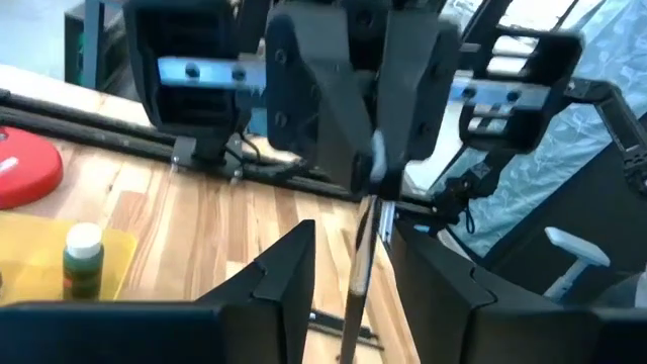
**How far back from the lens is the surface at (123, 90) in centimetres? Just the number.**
197

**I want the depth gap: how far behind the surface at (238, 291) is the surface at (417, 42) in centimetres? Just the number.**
7

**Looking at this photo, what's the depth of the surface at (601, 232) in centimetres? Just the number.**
167

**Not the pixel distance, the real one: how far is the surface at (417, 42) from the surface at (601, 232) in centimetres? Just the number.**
209

